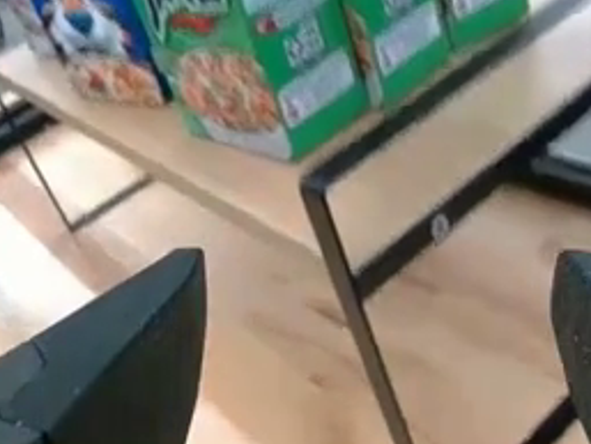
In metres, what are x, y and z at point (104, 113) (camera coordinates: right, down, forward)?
(-0.096, -0.055, 0.374)

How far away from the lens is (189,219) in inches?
21.93

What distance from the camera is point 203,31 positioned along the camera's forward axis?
0.268 metres

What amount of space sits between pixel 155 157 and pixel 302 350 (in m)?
0.147

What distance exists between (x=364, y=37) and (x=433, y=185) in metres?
0.070

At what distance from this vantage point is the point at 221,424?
386mm

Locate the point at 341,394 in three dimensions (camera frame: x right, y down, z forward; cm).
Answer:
(2.3, 8.4, 37.8)

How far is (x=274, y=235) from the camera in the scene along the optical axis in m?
0.253

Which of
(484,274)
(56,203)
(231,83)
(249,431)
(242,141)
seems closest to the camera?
(231,83)

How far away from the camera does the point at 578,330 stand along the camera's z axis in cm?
9.7

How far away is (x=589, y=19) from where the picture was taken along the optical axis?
0.962 ft

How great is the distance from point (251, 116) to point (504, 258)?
7.86 inches

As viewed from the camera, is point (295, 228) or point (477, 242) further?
point (477, 242)

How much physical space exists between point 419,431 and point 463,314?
7.3cm

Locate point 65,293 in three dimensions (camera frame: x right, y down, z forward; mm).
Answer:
(-160, 49, 530)

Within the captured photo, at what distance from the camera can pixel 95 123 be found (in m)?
0.371

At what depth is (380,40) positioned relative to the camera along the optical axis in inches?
10.98

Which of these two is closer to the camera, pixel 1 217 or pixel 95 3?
pixel 95 3

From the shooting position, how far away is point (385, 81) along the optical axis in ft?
0.941

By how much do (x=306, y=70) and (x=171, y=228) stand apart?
306mm

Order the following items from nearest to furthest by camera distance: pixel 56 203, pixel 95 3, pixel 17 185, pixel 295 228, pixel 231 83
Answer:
pixel 295 228 < pixel 231 83 < pixel 95 3 < pixel 56 203 < pixel 17 185

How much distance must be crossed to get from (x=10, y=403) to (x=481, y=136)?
0.701 ft

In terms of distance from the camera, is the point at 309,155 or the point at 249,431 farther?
the point at 249,431
